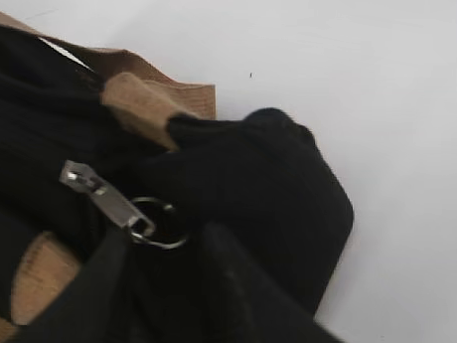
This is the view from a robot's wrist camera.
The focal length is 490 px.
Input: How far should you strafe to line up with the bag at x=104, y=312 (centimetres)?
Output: 1.1 cm to the left
